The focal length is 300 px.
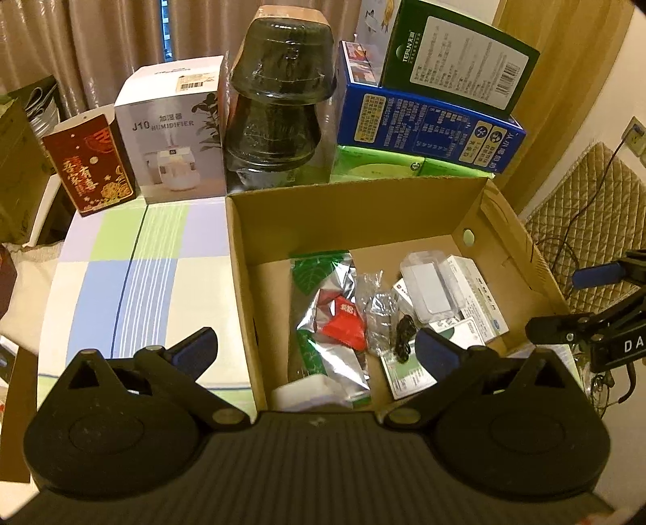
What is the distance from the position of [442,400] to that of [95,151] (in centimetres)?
41.4

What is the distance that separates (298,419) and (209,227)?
36.1 cm

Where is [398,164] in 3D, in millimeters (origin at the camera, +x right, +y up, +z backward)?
(94, 126, -362)

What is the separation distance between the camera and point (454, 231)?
401 mm

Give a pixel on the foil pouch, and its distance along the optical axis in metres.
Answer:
(327,319), 0.279 metres

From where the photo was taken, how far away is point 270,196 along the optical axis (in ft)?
0.859

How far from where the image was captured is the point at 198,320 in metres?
0.310

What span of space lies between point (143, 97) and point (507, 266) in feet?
1.525

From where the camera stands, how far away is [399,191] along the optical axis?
31.3cm

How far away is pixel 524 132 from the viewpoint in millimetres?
301

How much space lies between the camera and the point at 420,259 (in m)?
0.343

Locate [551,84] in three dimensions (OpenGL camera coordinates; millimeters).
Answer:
(532, 420, -449)

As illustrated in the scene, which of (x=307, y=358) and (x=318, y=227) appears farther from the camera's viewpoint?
(x=318, y=227)

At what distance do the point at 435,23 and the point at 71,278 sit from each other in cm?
52.4

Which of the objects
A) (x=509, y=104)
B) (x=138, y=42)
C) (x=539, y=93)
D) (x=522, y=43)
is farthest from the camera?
(x=138, y=42)

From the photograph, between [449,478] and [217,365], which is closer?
[449,478]

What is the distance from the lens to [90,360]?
6.9 cm

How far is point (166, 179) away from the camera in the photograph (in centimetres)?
34.6
